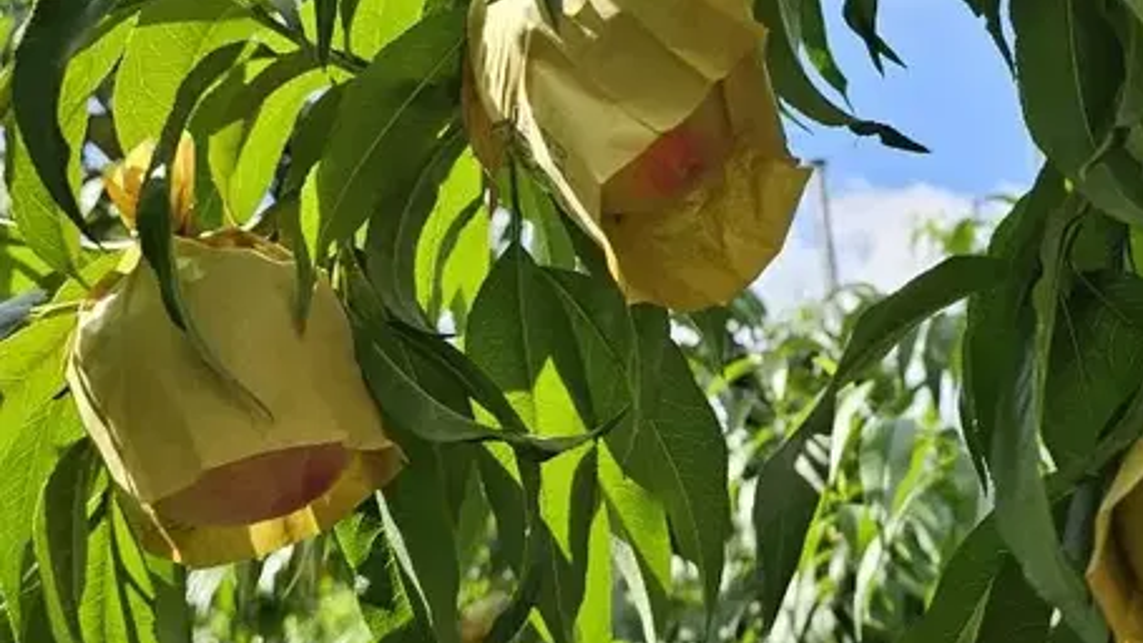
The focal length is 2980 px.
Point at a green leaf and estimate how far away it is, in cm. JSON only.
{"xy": [1026, 443], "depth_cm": 70.0}
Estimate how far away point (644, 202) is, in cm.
76.9
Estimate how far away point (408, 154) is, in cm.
82.6
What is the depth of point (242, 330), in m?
0.805
